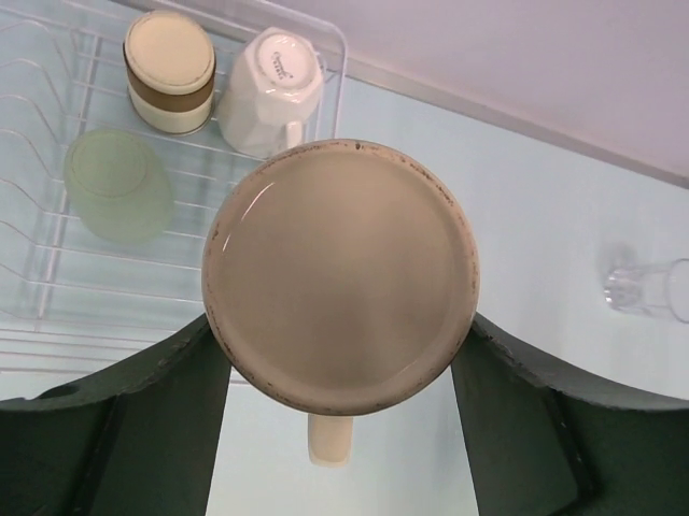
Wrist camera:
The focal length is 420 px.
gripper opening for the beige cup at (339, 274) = 7.5cm
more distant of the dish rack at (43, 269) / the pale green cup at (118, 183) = the dish rack
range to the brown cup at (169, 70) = 32.1cm
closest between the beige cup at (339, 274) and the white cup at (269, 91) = the beige cup
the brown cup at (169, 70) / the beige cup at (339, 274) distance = 28.9cm
